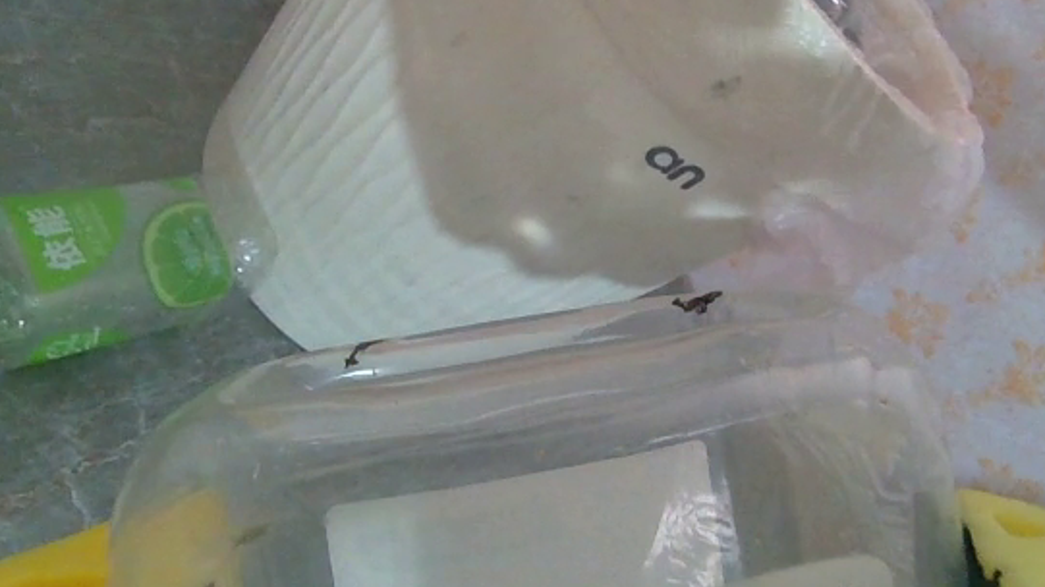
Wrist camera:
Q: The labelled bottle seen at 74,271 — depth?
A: The labelled bottle seen at 74,271 sits about 27.5 centimeters away.
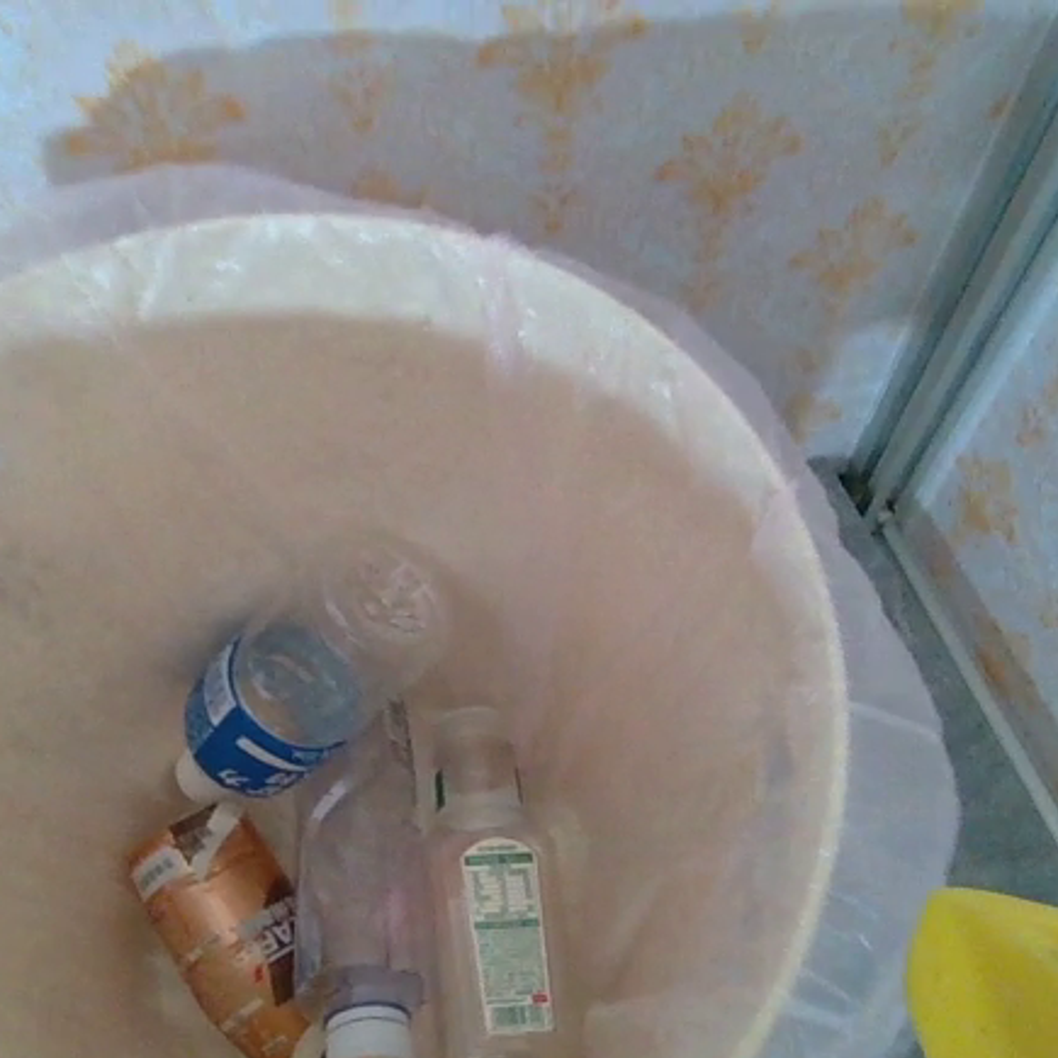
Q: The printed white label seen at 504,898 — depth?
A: The printed white label seen at 504,898 sits about 39.6 centimeters away.
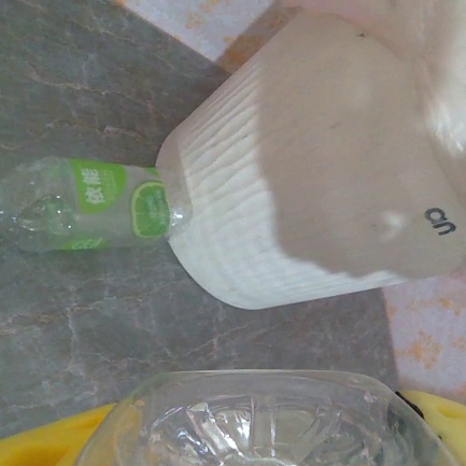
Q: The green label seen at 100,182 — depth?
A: The green label seen at 100,182 sits about 29.1 centimeters away.
